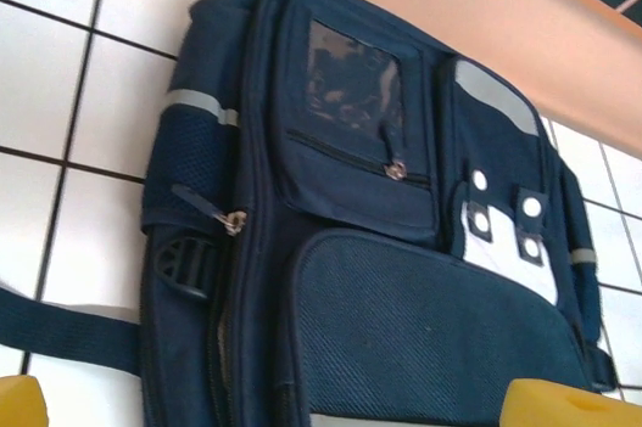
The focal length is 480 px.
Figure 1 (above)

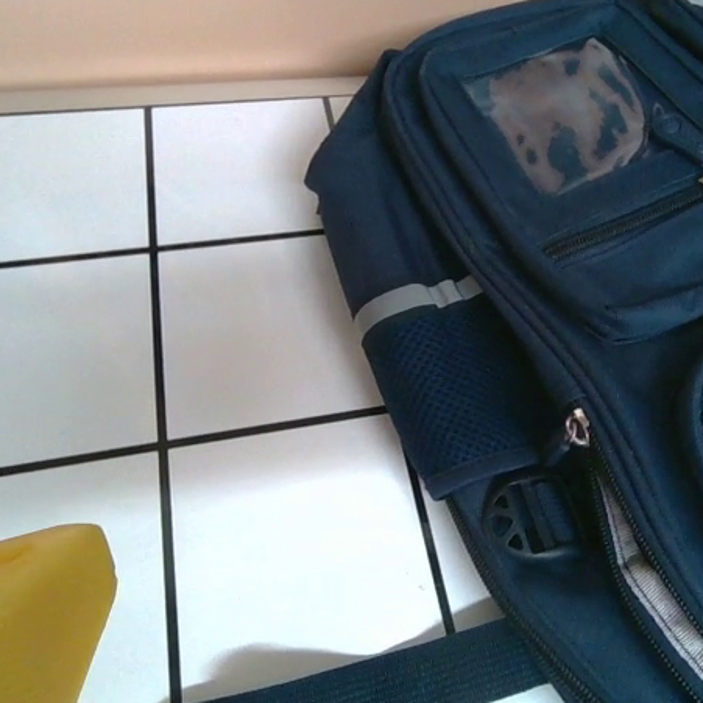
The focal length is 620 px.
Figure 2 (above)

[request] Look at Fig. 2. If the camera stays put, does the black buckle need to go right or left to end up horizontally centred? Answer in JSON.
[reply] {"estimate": "left"}
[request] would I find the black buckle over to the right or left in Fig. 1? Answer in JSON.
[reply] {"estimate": "left"}
